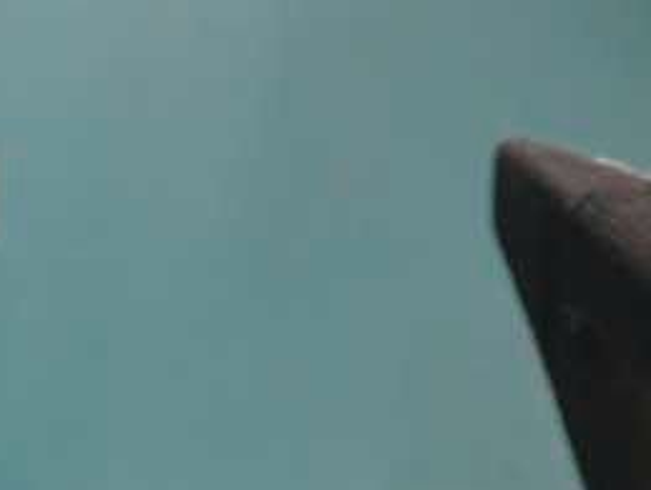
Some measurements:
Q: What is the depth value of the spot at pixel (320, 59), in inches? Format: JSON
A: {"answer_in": 11.0}
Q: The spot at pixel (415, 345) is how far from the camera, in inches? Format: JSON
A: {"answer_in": 10.5}
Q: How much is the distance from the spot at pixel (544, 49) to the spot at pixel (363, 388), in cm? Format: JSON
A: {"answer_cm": 7.0}
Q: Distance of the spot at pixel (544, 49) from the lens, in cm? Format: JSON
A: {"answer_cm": 28.5}
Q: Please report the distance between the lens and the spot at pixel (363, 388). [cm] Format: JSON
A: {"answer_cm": 26.3}
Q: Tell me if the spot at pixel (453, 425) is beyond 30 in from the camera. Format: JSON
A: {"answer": false}
